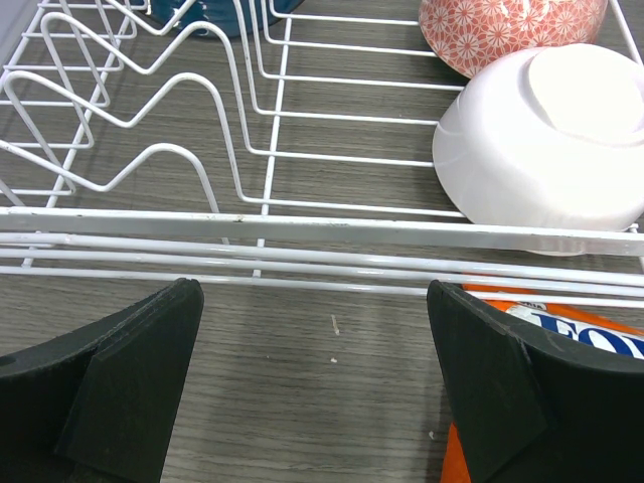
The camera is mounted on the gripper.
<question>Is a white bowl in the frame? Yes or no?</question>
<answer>yes</answer>
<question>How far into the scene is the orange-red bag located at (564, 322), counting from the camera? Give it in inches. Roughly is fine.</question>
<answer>The orange-red bag located at (564, 322) is at a depth of 7 inches.</answer>
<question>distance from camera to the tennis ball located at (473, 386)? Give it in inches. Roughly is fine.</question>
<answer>This image doesn't seem to have a tennis ball in it.</answer>
